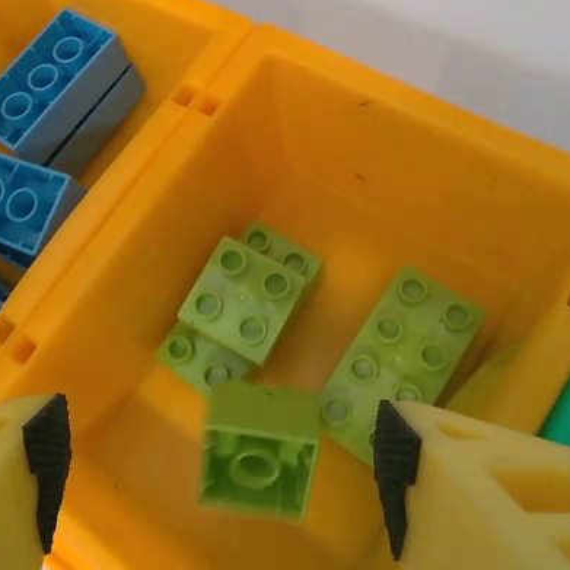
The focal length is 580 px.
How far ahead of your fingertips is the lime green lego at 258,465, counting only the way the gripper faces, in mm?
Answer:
34 mm
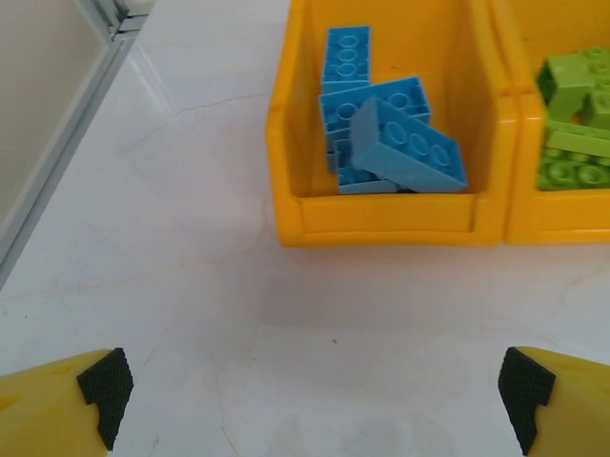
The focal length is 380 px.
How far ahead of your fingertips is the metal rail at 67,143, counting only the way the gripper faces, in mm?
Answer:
274 mm
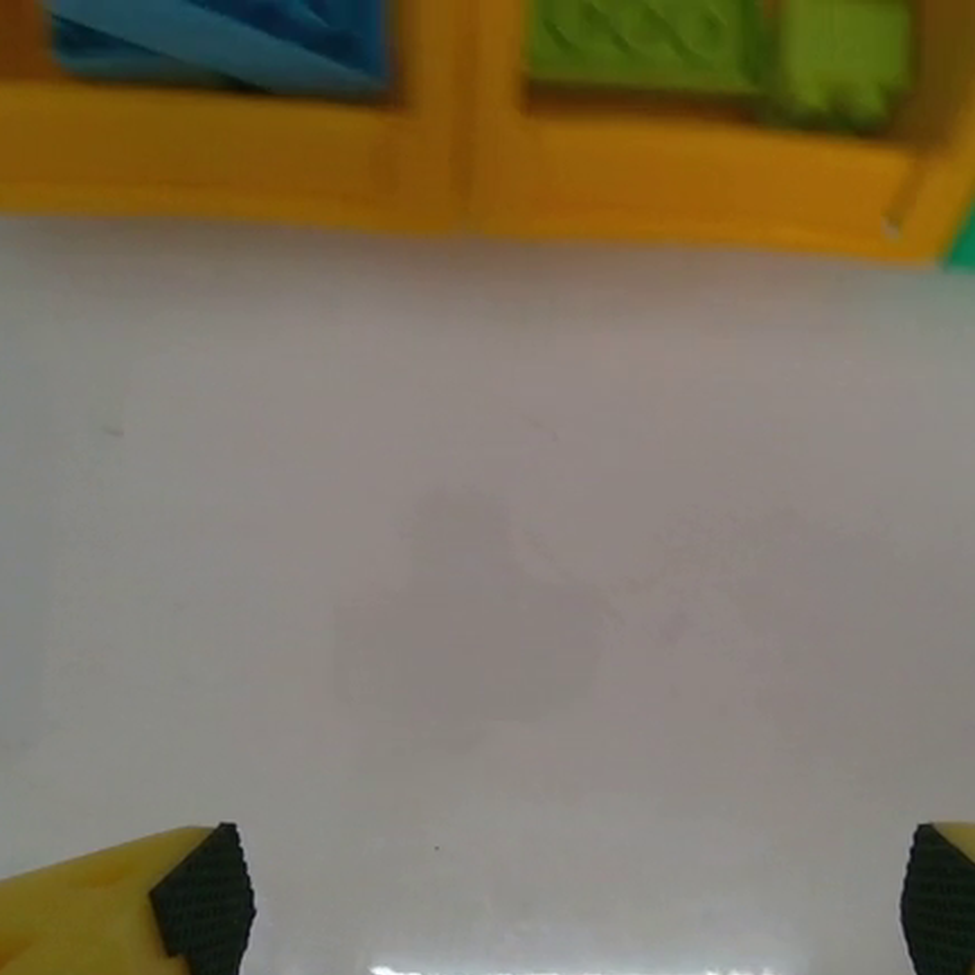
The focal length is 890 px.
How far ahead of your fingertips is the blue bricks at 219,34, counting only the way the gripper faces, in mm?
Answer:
129 mm
